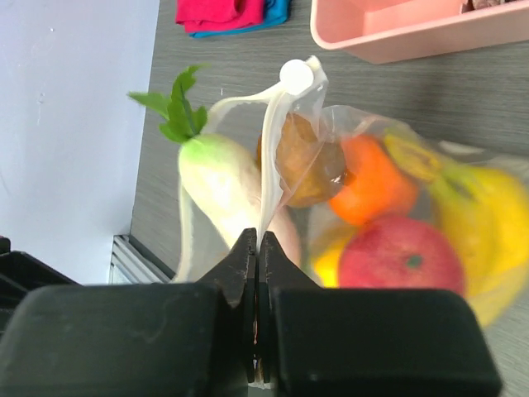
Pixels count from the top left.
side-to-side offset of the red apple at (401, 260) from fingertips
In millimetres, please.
87 mm right, roughly.
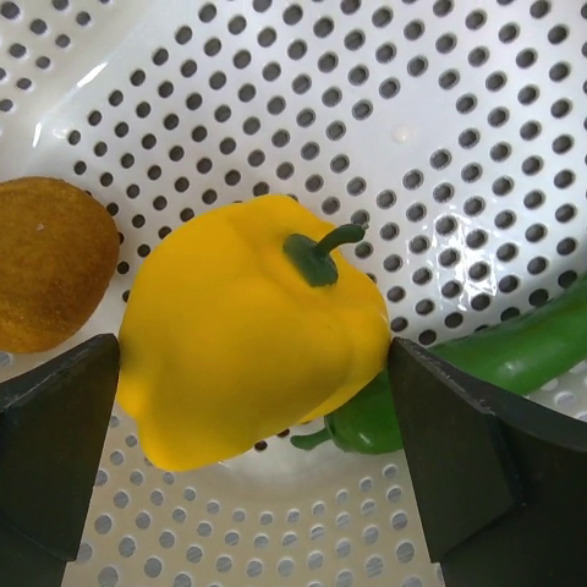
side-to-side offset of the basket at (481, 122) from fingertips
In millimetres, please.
81 mm right, roughly.
